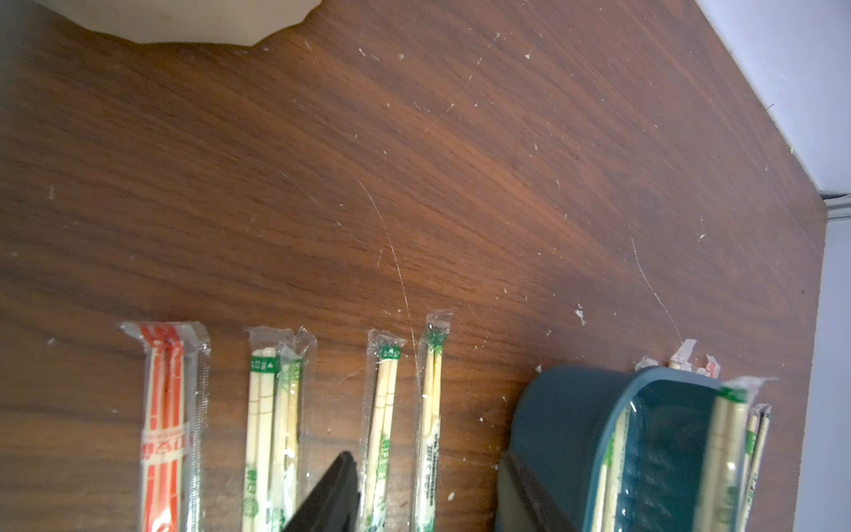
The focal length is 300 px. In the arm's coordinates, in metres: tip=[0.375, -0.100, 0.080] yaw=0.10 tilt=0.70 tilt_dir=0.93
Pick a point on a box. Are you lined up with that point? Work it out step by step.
Box: at (561, 424)
Going straight down, the gripper lands at: (366, 399)
Error right in the image ≈ 0.088 m
Error up in the image ≈ -0.014 m
Image right, in the arm's axes = (cos(yaw), sin(yaw)) = (cos(0.10), sin(0.10)) = (0.995, 0.100)
Image up, in the arm's axes = (-sin(yaw), cos(yaw)) = (-0.100, 0.995)
Move = error right * image right + error up * image up = 0.088 * (0.995, 0.100) + (-0.014) * (-0.100, 0.995) = (0.089, -0.005) m
Target = tip + move = (0.375, -0.100) + (0.089, -0.005) = (0.464, -0.105) m
Length of the move = sqrt(0.089^2 + (-0.005)^2) = 0.089 m
Lined up (within 0.02 m)? 0.089 >= 0.02, so no
